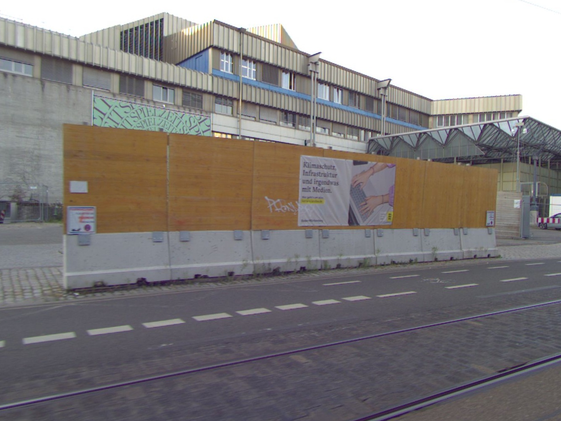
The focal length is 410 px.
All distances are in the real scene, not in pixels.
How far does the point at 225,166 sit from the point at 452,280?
5526 mm

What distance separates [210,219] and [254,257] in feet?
4.55

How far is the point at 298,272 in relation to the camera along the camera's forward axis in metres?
10.1

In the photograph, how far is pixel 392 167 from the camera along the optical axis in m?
12.2

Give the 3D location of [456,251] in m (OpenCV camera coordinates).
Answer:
(5.76, 1.31, 13.91)

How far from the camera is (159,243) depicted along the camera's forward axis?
8.43 meters

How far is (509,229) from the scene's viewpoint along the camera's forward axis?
76.6 feet

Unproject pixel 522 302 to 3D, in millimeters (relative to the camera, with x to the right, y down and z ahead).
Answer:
(3962, 1455, 7010)

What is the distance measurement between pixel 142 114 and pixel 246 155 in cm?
2258

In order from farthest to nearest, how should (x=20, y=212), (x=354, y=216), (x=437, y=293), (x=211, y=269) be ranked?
(x=20, y=212) → (x=354, y=216) → (x=211, y=269) → (x=437, y=293)

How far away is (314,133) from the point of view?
138ft

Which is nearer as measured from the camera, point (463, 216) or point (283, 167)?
point (283, 167)

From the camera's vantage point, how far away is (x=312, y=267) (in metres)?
10.4

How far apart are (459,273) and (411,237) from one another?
9.23ft

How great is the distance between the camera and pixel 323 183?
1080 centimetres

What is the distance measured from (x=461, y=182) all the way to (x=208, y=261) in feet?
30.9

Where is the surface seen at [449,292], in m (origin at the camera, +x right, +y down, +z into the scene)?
(3.12, 1.45, 7.83)

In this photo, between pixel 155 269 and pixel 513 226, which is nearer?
pixel 155 269

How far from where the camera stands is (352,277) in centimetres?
934

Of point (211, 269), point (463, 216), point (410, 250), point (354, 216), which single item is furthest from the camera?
point (463, 216)

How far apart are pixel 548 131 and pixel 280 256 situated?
39.5 metres

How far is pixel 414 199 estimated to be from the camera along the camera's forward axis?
42.3 ft

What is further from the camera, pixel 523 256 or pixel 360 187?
pixel 523 256
